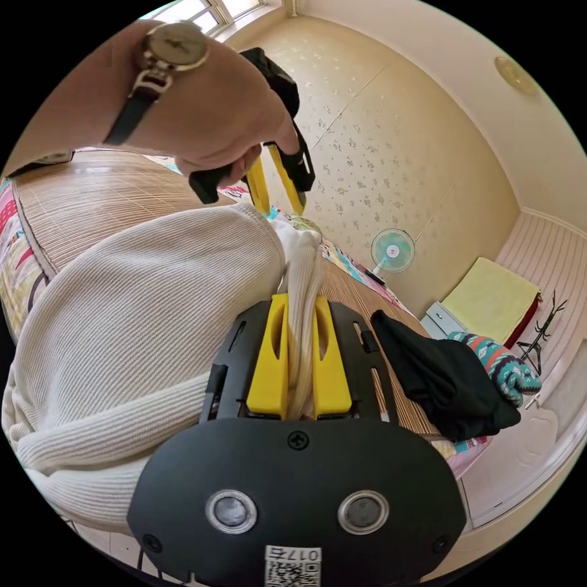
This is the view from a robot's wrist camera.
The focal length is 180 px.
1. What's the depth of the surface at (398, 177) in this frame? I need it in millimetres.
~1231 mm.
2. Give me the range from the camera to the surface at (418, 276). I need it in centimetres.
~158.7 cm.
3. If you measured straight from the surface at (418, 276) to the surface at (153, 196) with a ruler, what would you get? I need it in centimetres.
~204.3 cm.
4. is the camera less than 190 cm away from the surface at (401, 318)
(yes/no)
Yes.
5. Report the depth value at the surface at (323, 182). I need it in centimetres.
~132.3 cm.
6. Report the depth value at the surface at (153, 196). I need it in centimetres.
~30.6 cm.
